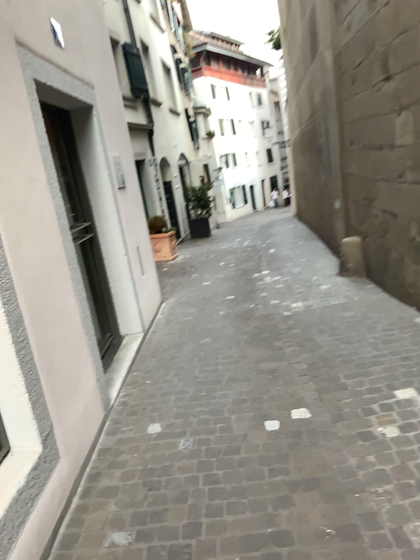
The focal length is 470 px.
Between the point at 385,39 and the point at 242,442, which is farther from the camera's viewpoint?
the point at 385,39

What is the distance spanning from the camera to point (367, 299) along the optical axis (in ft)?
15.0

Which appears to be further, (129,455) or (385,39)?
(385,39)

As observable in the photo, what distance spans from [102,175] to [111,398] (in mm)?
1993

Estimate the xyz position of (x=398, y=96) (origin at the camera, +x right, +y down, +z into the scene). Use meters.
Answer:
(1.56, -1.52, 3.91)

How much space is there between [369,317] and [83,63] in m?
3.19

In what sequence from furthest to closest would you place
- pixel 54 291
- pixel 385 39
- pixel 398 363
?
pixel 385 39 > pixel 398 363 > pixel 54 291

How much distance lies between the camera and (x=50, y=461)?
6.85ft

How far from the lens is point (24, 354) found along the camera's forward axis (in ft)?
6.62

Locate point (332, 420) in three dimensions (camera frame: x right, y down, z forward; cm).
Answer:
(68, 80, 263)

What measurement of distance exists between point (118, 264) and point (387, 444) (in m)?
2.74

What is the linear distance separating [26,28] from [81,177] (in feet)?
5.08

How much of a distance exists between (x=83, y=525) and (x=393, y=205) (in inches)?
142

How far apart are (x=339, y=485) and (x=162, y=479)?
84 cm

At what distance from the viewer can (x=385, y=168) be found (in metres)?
4.39

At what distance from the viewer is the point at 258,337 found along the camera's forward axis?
4.06 meters

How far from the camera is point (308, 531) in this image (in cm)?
188

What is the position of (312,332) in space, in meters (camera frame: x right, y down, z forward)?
(0.87, 0.46, 3.97)

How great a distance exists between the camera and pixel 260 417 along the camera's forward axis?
2.76 meters

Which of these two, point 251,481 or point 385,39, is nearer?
point 251,481

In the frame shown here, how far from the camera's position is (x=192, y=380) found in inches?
133

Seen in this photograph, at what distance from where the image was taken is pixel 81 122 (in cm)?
396

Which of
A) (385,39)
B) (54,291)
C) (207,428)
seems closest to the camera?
(54,291)
